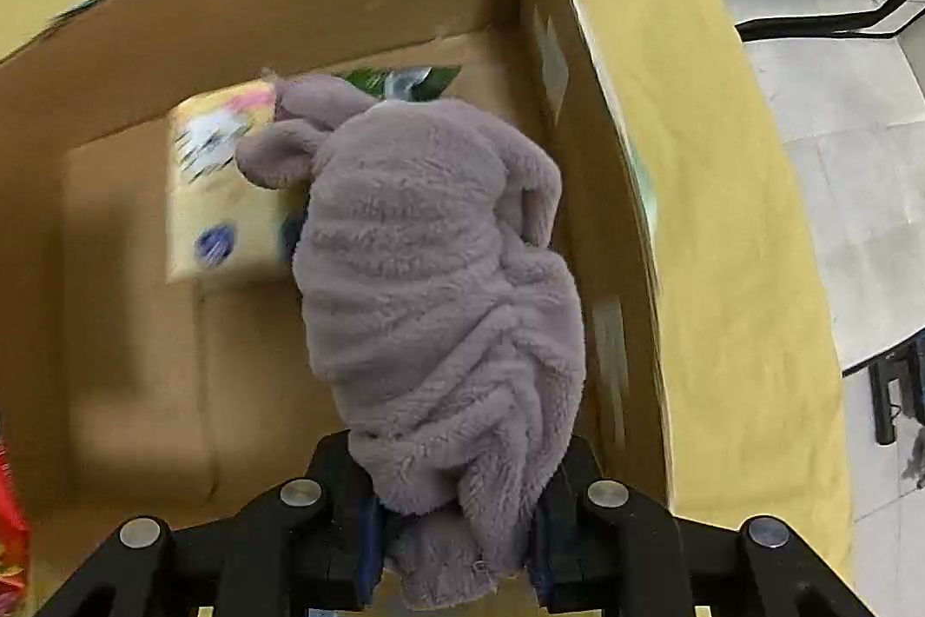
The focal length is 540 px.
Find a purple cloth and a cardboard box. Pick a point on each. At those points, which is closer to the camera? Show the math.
Purple cloth: at (439, 301), depth ≈ 8.2 cm
Cardboard box: at (140, 391), depth ≈ 26.4 cm
Depths: 8.2 < 26.4
Closer to the camera: purple cloth
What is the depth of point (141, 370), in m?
0.266
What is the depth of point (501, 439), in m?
0.080
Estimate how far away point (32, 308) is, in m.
0.262
